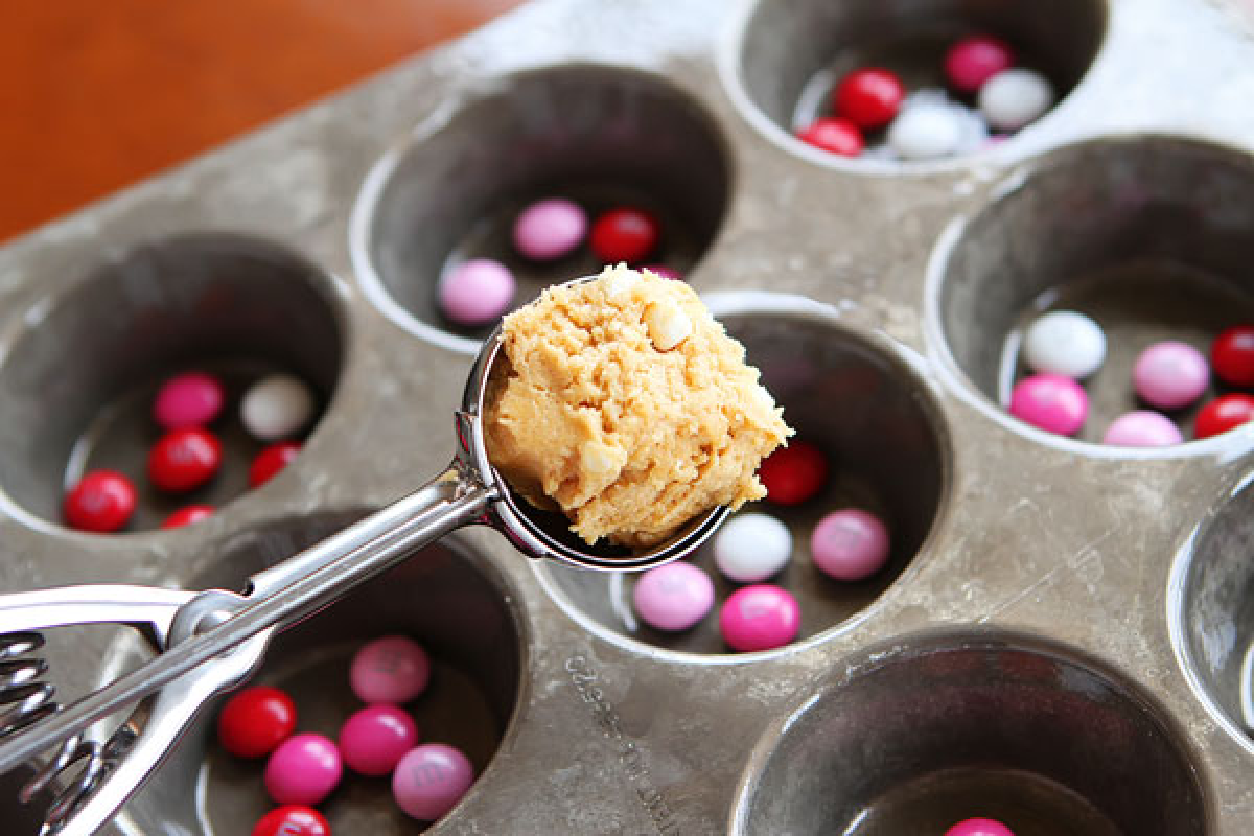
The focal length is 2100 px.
How much distance separates the camera from the muffin tin cup located at <531, 166> in centimeters? Tell me briefly.
41.9 cm.

How much greater is the camera distance to point <937, 297> than to the scoop of cookie dough located at <628, 408> in centimeters? Tell me briefly.
Looks like 5.2 cm.

what depth is the red candy located at <256, 722> at
[centimeters] Tell me briefly.
Close to 35.1 cm.

